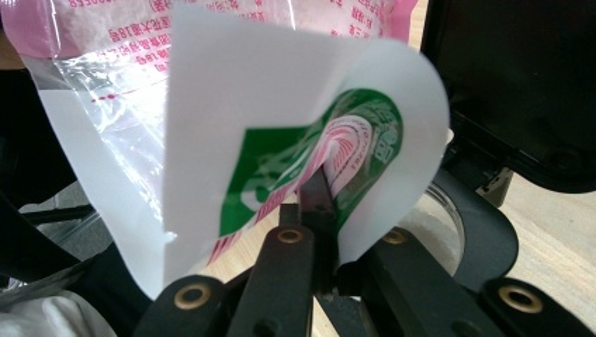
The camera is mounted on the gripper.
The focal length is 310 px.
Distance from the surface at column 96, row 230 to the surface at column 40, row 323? The segment joining the surface at column 40, row 323 and the surface at column 96, row 230 has a length of 113 cm.
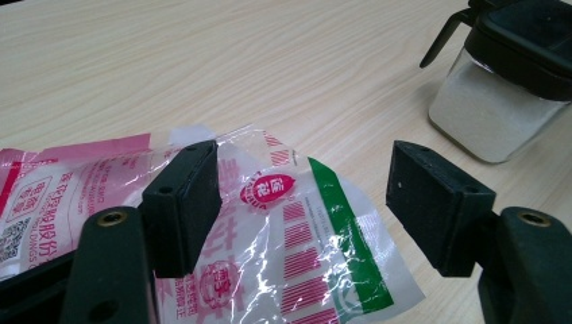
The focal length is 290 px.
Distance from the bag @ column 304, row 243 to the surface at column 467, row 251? The segment joining the surface at column 467, row 251 and the bag @ column 304, row 243 has a length of 7 cm.
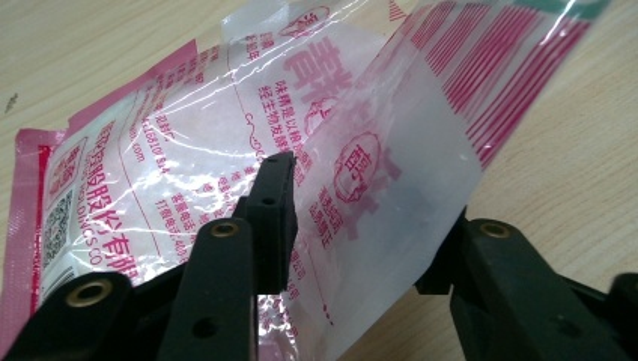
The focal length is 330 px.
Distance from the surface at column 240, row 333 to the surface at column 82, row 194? The segment joining the surface at column 82, row 194 and the surface at column 240, row 333 has a length of 9 cm.
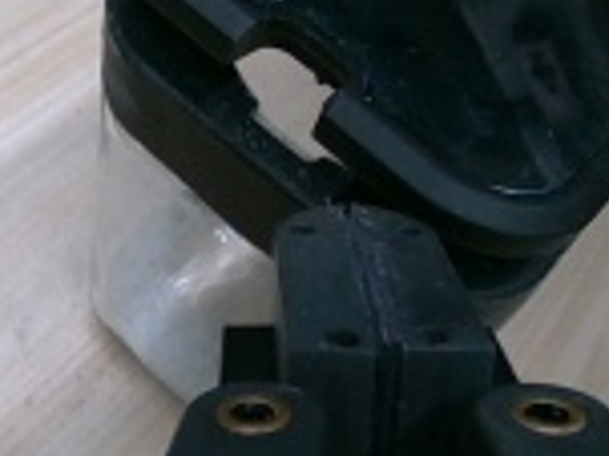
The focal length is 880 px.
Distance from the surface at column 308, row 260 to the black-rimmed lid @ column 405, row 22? The segment joining the black-rimmed lid @ column 405, row 22 and the surface at column 308, row 260 has a length of 5 cm.
